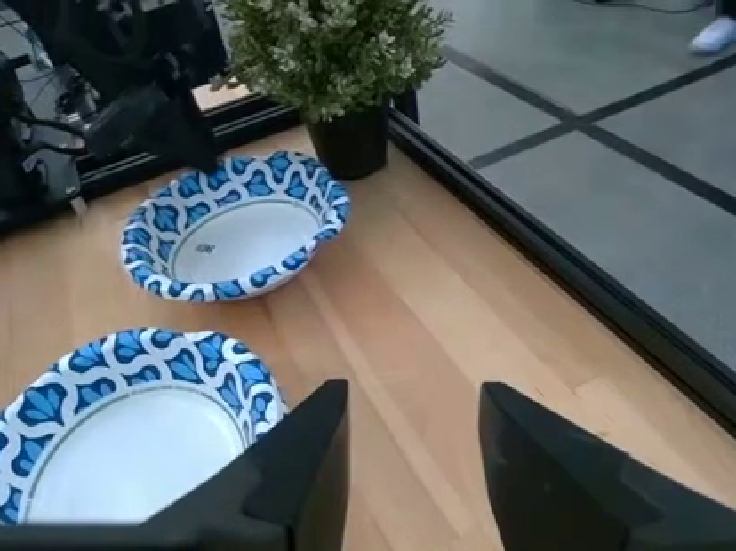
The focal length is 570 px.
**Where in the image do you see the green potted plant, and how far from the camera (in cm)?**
(333, 55), 43.2 cm

